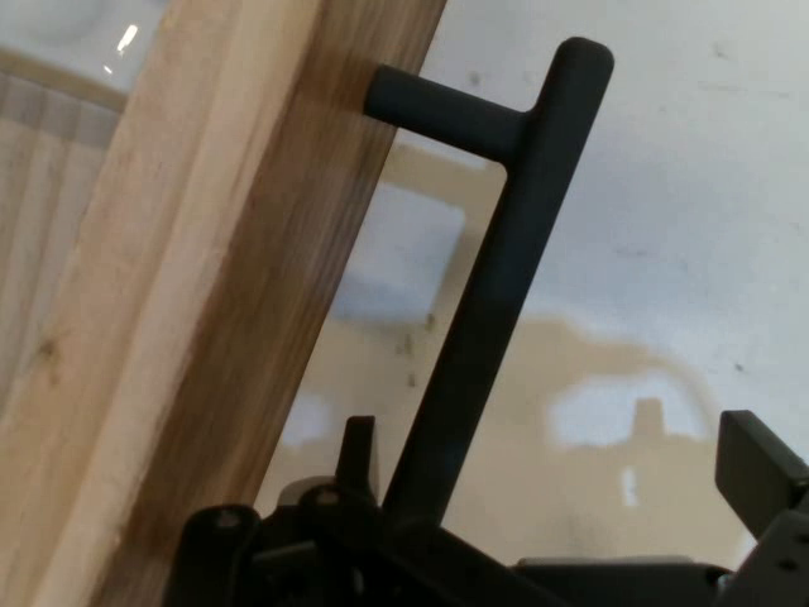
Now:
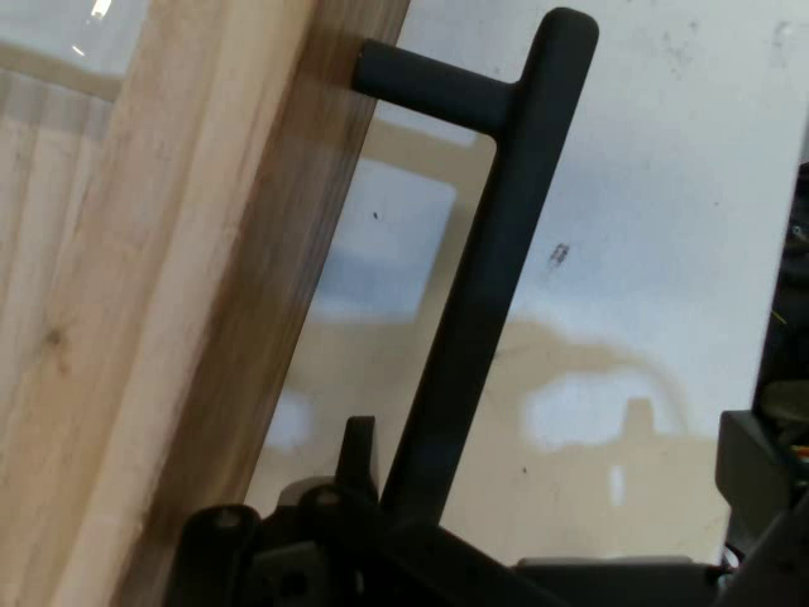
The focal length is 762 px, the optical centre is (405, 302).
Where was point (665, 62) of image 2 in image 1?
out of view
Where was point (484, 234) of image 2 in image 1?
moved
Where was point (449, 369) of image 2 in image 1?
moved
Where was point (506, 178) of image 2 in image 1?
moved
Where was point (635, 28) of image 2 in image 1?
out of view
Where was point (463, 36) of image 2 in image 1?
out of view
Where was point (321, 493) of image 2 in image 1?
on the gripper
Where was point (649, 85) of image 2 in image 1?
out of view
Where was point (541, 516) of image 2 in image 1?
out of view
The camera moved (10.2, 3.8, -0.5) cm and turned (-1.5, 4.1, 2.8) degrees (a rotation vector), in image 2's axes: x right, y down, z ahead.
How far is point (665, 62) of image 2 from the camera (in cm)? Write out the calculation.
Match in image 1: out of view, so can't triangulate
Depth by eye ≈ 25.7 cm
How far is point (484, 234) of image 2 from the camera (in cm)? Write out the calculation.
Match in image 1: it moved, so can't triangulate
Depth by eye ≈ 17.2 cm
